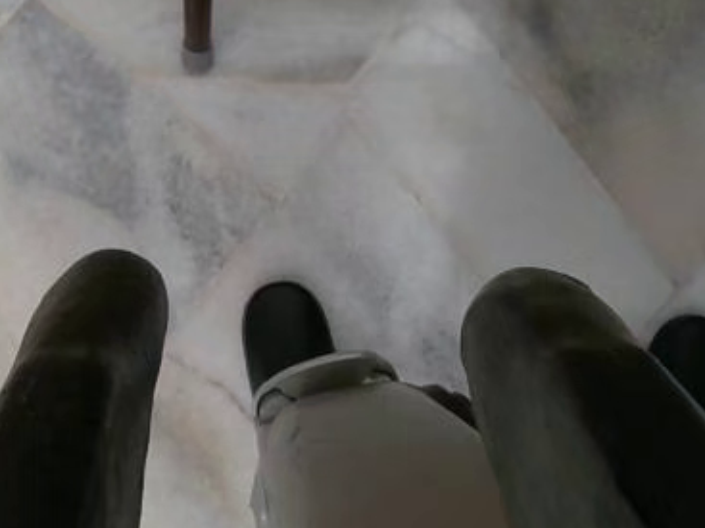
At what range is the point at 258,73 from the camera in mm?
606

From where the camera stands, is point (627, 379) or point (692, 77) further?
point (692, 77)

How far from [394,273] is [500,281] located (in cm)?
51.8

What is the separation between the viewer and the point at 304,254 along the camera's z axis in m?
0.614

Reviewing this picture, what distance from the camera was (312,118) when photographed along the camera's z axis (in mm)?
613

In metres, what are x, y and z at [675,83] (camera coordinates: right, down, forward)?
(0.253, -0.144, 0.643)

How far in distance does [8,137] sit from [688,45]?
1.784 feet

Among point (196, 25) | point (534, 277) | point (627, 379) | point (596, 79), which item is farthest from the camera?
point (596, 79)

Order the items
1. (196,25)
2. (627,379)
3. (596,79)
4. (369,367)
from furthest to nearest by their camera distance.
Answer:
(596,79) > (196,25) > (369,367) > (627,379)

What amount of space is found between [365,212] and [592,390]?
1.793ft

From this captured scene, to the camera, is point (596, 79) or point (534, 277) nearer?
point (534, 277)

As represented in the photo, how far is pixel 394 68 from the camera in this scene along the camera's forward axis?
24.42 inches

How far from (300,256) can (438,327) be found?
0.124 m

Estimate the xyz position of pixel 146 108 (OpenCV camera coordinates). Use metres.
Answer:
(-0.162, -0.124, 0.596)

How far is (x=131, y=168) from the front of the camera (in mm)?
596

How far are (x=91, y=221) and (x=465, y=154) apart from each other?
302 millimetres

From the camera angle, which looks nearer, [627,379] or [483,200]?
[627,379]

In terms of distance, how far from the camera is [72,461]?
0.060 m

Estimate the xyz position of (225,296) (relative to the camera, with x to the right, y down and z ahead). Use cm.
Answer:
(-10.1, 2.5, 60.7)

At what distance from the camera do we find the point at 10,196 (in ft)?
1.923

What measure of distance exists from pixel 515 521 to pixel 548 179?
0.569m

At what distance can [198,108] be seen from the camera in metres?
0.601

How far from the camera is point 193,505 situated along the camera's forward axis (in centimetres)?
60.4
